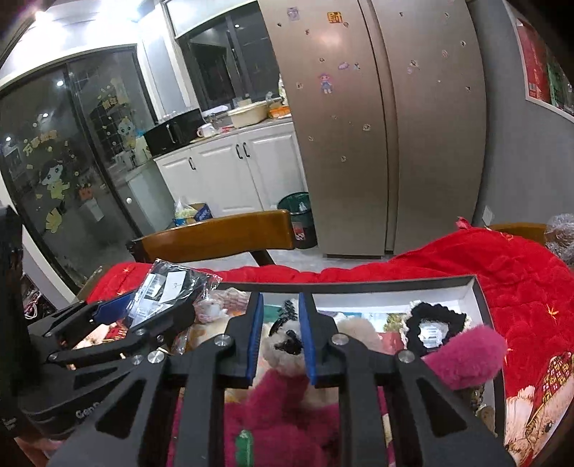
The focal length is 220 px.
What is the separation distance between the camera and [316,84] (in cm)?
70.3

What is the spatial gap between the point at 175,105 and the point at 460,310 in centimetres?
231.8

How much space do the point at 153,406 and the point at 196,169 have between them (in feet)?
5.888

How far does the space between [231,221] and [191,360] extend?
1.237 feet

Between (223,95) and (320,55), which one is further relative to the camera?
(223,95)

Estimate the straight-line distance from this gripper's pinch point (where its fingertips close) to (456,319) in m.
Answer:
0.166

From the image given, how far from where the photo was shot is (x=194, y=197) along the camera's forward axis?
182.4cm

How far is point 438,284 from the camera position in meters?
0.176

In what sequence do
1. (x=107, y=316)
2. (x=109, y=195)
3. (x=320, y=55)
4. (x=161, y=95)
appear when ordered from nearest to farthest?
(x=107, y=316)
(x=320, y=55)
(x=109, y=195)
(x=161, y=95)

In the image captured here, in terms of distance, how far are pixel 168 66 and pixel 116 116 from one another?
0.659 meters

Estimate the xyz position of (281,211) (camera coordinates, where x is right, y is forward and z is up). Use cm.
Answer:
(0.0, 37.0, 4.7)

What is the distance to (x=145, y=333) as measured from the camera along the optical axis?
106 mm

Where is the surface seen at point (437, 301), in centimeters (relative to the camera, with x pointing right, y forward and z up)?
(15.7, 17.4, -6.2)

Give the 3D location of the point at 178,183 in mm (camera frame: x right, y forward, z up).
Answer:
(-898, 1746, 497)

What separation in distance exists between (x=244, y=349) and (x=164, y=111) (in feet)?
7.721

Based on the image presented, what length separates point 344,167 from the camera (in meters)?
0.918

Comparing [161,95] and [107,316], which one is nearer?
[107,316]

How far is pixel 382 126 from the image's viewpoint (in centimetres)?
73.9

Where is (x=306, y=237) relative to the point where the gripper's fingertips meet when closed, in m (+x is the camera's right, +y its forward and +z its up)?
(0.157, 1.267, 0.048)

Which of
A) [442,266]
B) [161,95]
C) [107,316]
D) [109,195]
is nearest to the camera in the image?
[107,316]

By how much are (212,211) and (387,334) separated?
73.79 inches

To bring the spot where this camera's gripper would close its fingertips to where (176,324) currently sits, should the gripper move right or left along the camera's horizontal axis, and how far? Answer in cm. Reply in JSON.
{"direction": "left", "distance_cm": 7.4}

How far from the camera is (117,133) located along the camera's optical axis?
1.316 meters

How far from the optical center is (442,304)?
0.171 metres

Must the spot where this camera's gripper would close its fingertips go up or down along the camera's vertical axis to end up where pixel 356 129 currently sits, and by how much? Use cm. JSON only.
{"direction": "up", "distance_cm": 48.5}

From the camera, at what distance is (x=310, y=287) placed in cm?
22.6

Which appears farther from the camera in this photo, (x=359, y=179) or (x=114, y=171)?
(x=114, y=171)
